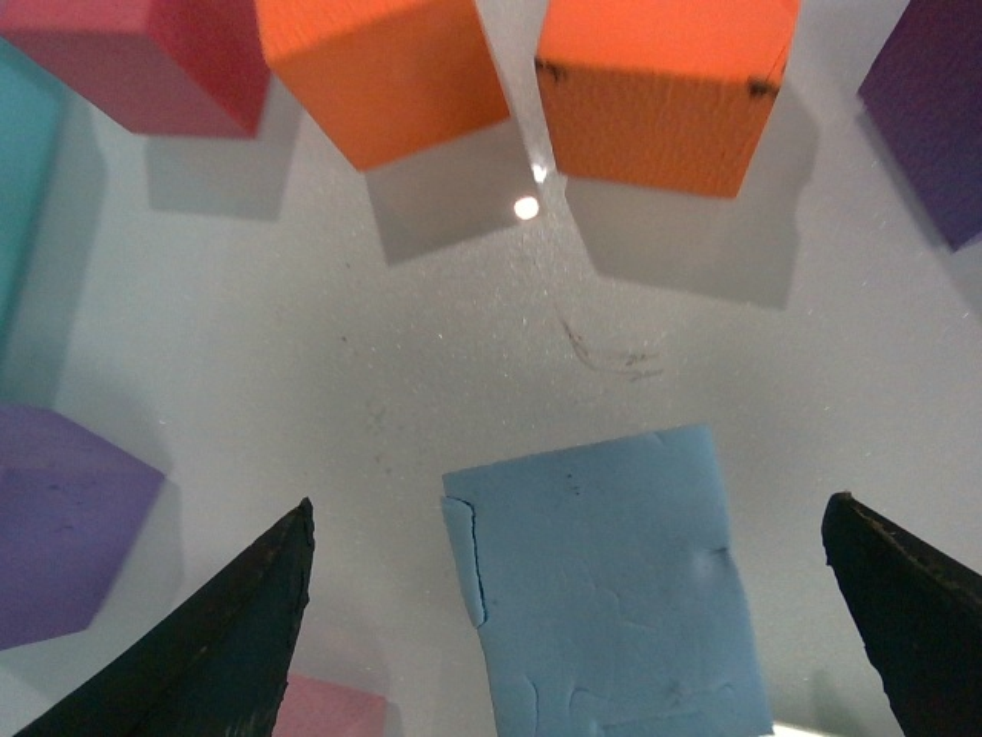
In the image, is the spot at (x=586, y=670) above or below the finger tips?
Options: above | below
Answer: below
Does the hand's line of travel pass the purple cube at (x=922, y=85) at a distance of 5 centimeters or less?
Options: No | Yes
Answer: No
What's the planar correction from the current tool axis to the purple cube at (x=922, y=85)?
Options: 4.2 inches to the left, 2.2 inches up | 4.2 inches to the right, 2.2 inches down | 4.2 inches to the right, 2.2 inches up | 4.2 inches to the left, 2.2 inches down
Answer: 4.2 inches to the right, 2.2 inches up
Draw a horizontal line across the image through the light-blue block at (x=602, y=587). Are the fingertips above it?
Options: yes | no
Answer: yes
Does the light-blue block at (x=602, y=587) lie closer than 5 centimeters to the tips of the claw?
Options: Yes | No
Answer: Yes
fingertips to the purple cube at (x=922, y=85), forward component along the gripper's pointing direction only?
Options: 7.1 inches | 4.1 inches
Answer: 4.1 inches
